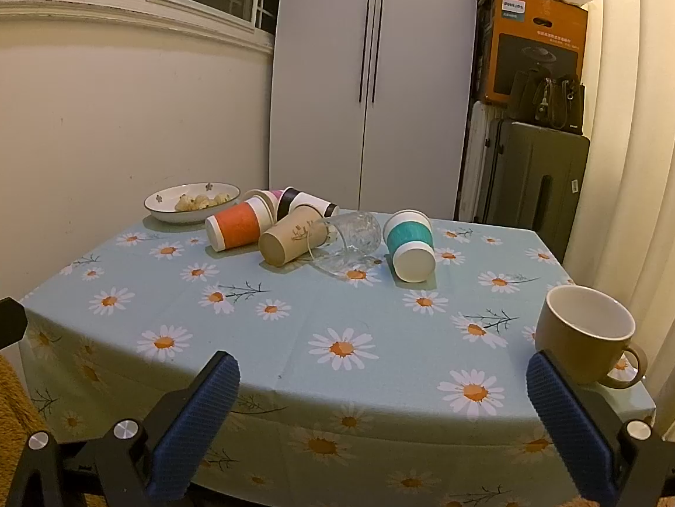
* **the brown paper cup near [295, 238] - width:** 5.9 centimetres.
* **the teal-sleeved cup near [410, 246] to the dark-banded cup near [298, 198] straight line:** 22.7 centimetres.
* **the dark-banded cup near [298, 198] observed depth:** 57.7 centimetres.
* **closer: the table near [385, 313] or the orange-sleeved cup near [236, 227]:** The table.
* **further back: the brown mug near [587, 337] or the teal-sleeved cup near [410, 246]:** The teal-sleeved cup.
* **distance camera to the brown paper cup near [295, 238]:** 48.1 centimetres.
